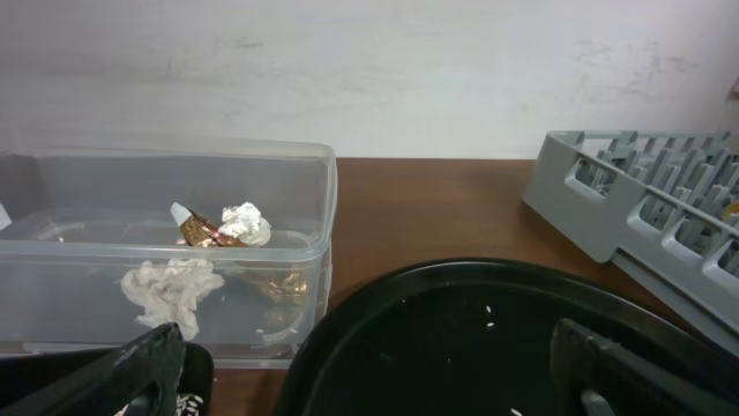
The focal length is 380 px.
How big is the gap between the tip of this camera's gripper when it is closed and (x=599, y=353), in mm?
52

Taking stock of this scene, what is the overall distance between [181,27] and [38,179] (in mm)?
259

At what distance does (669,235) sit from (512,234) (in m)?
0.157

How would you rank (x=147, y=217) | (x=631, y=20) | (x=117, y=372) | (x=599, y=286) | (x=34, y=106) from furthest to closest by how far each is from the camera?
(x=631, y=20) > (x=34, y=106) > (x=147, y=217) > (x=599, y=286) > (x=117, y=372)

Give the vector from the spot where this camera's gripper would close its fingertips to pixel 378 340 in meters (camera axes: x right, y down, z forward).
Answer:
(0.007, 0.072, 0.206)

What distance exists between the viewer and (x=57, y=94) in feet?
1.672

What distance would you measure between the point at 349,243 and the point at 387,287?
0.331 ft

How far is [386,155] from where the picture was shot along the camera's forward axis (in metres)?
0.643

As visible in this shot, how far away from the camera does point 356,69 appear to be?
56.5cm

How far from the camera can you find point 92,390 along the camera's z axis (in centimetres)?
6.5

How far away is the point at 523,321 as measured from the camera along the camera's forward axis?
1.093 feet

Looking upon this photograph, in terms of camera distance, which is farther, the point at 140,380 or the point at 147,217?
the point at 147,217

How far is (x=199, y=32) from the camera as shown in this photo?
1.654 feet

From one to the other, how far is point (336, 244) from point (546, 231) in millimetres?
272

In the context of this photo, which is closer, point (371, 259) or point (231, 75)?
point (371, 259)

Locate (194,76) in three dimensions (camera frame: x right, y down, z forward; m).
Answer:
(-0.250, -0.188, 0.530)

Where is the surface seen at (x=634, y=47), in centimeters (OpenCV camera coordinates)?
(44.6, -27.2, 62.6)

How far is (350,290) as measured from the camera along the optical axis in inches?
14.08

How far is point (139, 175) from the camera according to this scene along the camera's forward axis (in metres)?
0.390

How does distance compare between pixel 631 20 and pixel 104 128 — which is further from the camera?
pixel 631 20

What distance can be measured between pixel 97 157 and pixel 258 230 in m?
0.182

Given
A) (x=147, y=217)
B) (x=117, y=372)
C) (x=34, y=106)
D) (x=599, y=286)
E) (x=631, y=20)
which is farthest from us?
(x=631, y=20)

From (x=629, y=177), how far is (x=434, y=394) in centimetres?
30.7

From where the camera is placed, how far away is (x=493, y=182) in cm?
59.9

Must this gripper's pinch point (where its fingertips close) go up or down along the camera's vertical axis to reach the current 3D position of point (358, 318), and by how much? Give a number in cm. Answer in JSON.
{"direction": "down", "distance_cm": 5.6}

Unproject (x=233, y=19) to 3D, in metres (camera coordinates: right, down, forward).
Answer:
(-0.184, -0.257, 0.503)

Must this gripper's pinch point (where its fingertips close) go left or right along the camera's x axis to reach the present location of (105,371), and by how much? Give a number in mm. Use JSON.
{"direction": "left", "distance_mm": 48}
